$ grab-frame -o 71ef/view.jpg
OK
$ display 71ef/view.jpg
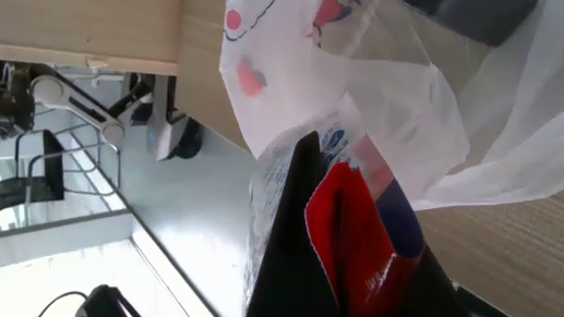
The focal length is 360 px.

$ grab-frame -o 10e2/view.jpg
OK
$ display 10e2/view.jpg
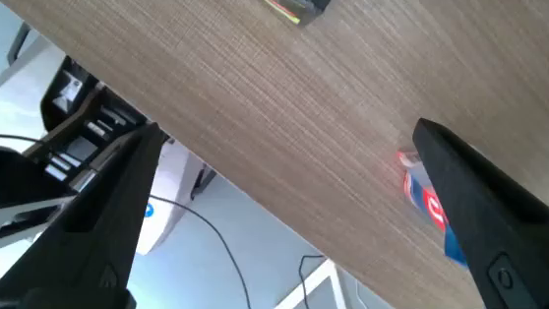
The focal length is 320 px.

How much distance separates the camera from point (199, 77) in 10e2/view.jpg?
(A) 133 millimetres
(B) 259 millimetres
(B) 259 millimetres
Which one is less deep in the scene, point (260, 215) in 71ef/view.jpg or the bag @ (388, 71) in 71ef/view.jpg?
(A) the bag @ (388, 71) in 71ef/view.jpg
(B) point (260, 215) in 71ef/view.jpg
(B) point (260, 215) in 71ef/view.jpg
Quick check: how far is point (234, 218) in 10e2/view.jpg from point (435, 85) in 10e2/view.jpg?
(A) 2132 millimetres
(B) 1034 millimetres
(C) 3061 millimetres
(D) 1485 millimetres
(B) 1034 millimetres
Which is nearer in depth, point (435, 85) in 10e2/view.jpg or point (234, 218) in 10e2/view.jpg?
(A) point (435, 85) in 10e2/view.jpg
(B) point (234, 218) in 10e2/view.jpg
(A) point (435, 85) in 10e2/view.jpg
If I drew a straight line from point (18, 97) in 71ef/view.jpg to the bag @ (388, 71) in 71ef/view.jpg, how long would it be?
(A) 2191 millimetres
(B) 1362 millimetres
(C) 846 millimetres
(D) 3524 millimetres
(B) 1362 millimetres
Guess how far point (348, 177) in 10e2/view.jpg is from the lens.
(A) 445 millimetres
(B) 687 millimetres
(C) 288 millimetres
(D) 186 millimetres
(C) 288 millimetres
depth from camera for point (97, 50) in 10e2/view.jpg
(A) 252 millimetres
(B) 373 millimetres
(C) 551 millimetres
(A) 252 millimetres
